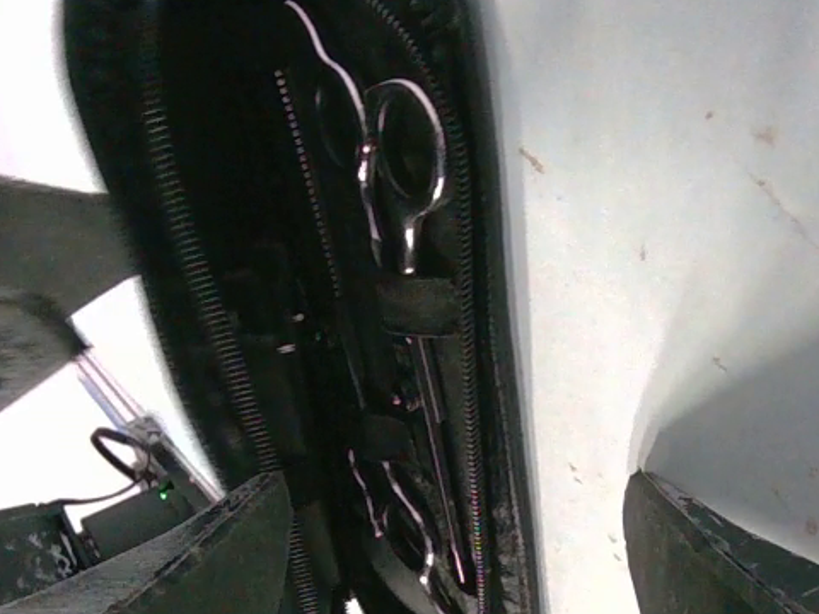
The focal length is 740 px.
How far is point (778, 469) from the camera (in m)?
0.12
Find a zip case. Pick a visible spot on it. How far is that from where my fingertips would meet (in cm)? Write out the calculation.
Where the fingertips would meet: at (457, 485), depth ≈ 14.9 cm
Zip case: at (285, 106), depth ≈ 17.9 cm
Ahead = object depth - fingertip depth = 17.9 - 14.9 = 3.0 cm
Right of the fingertips ≈ -4.2 cm
Down from the fingertips ≈ -8.9 cm
Total distance = sqrt(ahead^2 + right^2 + down^2) = sqrt(3.0^2 + (-4.2)^2 + (-8.9)^2) = 10.3 cm
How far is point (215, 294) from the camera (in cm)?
17.3
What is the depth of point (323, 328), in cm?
20.9
